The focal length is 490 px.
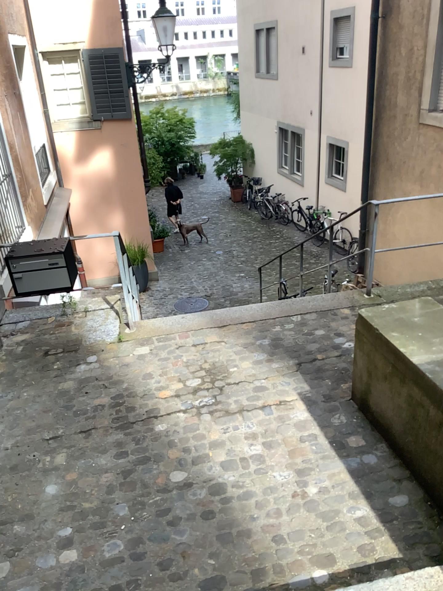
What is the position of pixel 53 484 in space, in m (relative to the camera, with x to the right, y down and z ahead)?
(-0.93, 1.09, 2.71)

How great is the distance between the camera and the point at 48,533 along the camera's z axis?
7.98 feet

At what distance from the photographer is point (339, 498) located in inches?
98.9

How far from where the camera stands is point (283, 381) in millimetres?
3451

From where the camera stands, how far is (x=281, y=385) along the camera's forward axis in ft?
11.2

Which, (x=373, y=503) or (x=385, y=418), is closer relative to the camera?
(x=373, y=503)

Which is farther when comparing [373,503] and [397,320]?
[397,320]

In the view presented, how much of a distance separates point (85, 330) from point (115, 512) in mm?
2013

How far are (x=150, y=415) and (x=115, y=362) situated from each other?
0.74 metres

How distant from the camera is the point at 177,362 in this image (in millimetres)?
3744

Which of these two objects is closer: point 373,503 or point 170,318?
point 373,503

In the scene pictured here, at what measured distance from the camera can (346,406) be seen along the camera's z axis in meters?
3.16

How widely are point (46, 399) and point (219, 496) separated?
151 cm

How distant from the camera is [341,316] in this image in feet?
14.0

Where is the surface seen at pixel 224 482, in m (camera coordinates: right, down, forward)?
(0.02, 1.05, 2.66)

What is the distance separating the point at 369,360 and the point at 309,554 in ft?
3.73

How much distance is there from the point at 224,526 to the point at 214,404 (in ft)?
3.12

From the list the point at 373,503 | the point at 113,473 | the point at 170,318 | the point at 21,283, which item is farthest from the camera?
the point at 170,318

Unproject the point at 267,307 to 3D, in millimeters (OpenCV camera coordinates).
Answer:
(431, 165, 4457)

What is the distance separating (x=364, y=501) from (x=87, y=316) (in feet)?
9.54

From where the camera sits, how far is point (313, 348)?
3.82 m

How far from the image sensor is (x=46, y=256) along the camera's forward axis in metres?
3.55

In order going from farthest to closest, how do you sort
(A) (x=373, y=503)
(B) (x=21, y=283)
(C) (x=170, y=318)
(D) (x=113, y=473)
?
(C) (x=170, y=318) → (B) (x=21, y=283) → (D) (x=113, y=473) → (A) (x=373, y=503)
